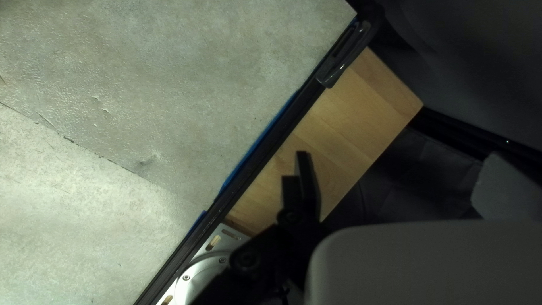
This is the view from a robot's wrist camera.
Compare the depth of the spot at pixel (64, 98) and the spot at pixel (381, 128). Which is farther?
The spot at pixel (381, 128).
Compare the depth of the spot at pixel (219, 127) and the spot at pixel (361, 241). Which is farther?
The spot at pixel (219, 127).
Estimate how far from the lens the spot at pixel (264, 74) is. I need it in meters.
Approximately 0.350 m.
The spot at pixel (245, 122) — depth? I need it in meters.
Approximately 0.367 m.
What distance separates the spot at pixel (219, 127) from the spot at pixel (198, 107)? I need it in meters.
Approximately 0.034 m.
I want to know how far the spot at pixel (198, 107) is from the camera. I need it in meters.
Approximately 0.349 m.
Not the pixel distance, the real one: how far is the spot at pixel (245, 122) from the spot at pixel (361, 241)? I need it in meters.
Approximately 0.301 m.
